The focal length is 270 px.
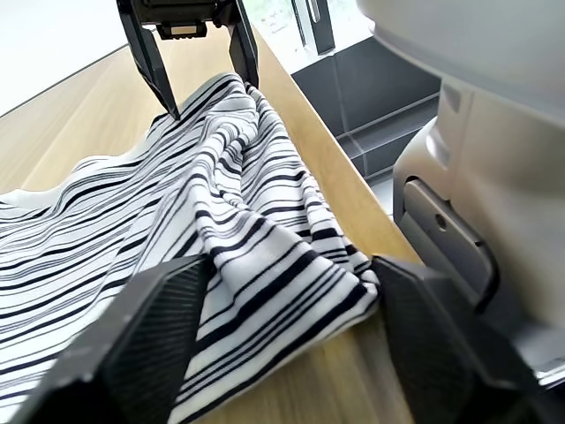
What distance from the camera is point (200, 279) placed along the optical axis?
9.6 centimetres

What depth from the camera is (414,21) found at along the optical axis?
0.07 metres

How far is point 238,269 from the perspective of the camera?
0.313 ft

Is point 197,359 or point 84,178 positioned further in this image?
point 84,178

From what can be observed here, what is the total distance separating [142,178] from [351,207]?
0.16m

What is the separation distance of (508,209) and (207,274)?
104 millimetres

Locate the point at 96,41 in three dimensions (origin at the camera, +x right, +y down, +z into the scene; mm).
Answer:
(-426, -424, 594)

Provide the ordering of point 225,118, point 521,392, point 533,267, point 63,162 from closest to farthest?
point 521,392 < point 533,267 < point 225,118 < point 63,162

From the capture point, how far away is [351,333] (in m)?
0.09

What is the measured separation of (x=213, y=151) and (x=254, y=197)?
0.118 ft

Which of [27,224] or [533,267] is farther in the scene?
[27,224]

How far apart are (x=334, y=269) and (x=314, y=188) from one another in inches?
1.89

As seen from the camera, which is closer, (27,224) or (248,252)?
(248,252)

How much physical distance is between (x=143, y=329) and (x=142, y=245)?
90 millimetres

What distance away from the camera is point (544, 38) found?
0.05 meters

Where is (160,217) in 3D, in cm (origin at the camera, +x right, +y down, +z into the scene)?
(-6.2, -0.7, 13.1)

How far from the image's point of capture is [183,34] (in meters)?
0.22

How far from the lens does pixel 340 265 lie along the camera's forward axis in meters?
0.09

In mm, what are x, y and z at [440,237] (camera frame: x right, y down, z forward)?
(65, 3, 113)

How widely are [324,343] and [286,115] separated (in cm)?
16.1

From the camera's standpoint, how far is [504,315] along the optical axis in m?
0.10

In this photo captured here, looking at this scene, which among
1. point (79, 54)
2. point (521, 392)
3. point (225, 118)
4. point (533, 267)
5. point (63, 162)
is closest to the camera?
point (521, 392)

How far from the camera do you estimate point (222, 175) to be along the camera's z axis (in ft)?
0.46
